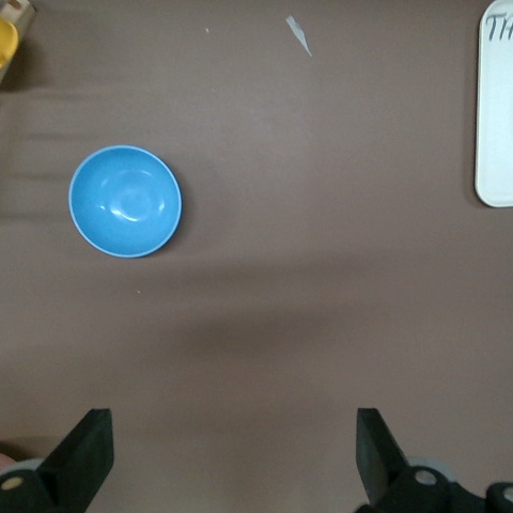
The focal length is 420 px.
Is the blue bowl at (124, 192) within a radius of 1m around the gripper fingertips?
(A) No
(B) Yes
(B)

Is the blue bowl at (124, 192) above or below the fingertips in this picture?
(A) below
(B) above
(B)

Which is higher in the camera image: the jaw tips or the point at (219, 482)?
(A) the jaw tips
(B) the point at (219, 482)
(A)

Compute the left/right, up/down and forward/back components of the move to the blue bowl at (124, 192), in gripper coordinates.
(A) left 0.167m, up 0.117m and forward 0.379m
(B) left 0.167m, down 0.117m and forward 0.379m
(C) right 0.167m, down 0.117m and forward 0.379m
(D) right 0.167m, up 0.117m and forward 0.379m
(A)

